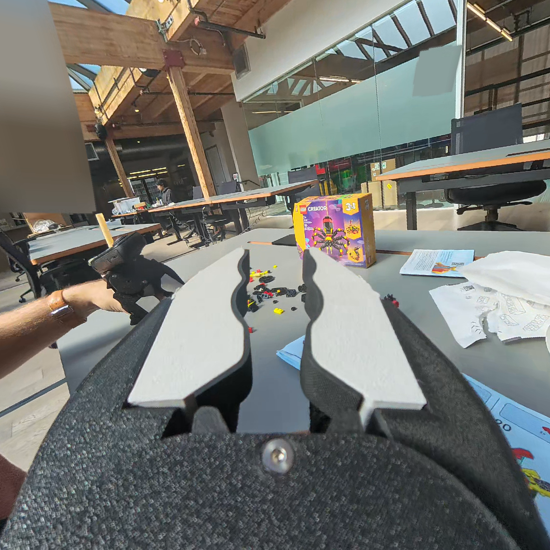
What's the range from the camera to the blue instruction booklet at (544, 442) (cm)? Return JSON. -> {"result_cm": 18.8}
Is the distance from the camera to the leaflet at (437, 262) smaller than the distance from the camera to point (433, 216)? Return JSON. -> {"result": true}
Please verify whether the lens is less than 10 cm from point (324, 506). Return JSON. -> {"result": true}
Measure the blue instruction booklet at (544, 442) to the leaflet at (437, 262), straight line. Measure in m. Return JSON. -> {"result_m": 0.339}
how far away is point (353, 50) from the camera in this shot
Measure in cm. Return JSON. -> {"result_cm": 360.4}
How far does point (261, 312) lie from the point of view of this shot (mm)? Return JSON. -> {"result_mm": 455}
